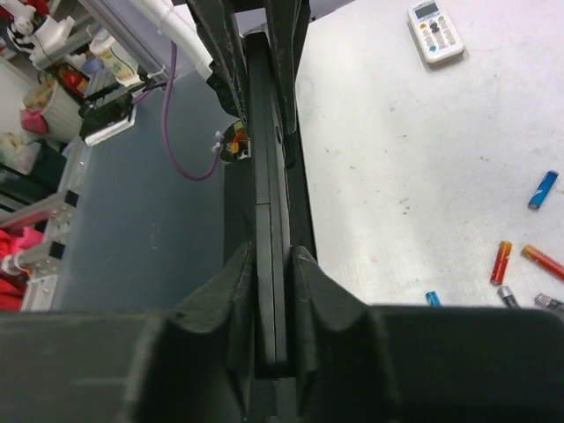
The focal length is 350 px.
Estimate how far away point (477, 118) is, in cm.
42.5
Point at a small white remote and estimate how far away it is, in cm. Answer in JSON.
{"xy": [439, 40], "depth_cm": 47.9}
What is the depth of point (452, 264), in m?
0.362
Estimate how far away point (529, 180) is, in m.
0.366
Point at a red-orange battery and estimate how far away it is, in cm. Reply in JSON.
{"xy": [498, 272], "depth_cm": 33.2}
